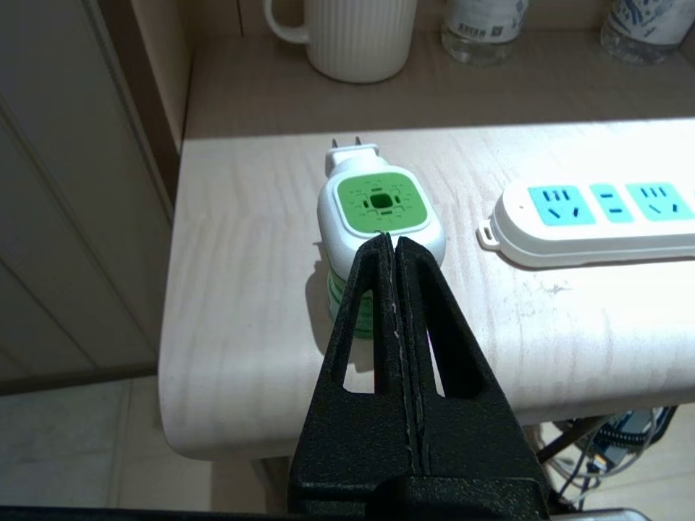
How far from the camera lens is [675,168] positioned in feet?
1.149

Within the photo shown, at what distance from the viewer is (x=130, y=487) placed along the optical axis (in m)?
0.892

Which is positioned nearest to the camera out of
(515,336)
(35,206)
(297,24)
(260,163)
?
(515,336)

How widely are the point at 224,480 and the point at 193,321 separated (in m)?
0.774

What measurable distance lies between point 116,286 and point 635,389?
2.423ft

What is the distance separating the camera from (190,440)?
0.241 metres

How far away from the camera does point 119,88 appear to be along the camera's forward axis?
49.5 centimetres

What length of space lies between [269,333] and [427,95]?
0.249 metres

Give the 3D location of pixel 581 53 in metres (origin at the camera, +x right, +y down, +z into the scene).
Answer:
(0.222, -0.197, 0.442)

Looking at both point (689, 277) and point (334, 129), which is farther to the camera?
point (334, 129)

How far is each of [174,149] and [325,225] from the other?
0.180 metres

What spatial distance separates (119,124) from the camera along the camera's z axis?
1.742 ft

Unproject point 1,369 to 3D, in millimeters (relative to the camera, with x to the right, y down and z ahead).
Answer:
(-684, 216, 926)

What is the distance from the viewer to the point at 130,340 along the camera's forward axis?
91.5 cm

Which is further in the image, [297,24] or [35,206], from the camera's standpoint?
[35,206]

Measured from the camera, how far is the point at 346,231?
0.625 feet

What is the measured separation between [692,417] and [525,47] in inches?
36.82

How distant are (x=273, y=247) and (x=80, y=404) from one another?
90.5 centimetres

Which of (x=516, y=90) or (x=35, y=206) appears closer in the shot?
(x=516, y=90)

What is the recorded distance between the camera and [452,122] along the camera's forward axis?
0.372 meters

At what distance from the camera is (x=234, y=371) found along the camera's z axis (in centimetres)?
24.3

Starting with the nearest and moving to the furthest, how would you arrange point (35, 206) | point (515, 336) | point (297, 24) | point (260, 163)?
1. point (515, 336)
2. point (260, 163)
3. point (297, 24)
4. point (35, 206)

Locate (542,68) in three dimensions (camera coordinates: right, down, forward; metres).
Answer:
(0.177, -0.174, 0.424)
